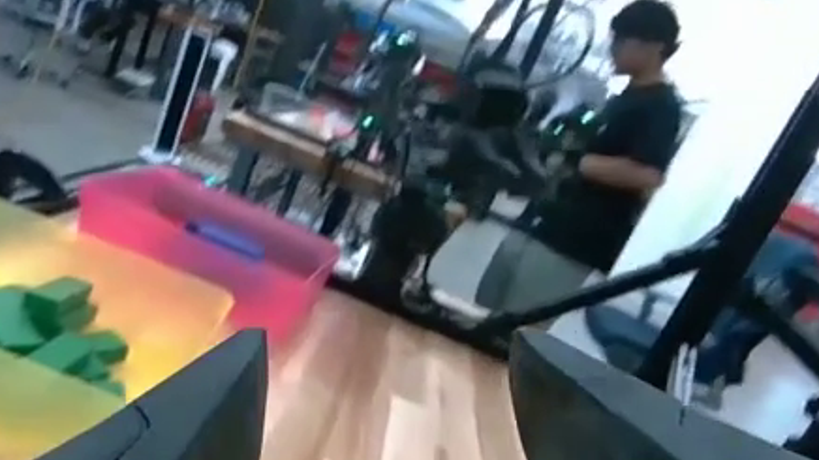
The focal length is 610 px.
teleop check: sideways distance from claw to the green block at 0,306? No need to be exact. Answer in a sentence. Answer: It's 246 mm to the left.
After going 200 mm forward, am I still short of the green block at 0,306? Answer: Yep.
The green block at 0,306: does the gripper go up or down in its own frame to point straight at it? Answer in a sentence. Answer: Shift down.
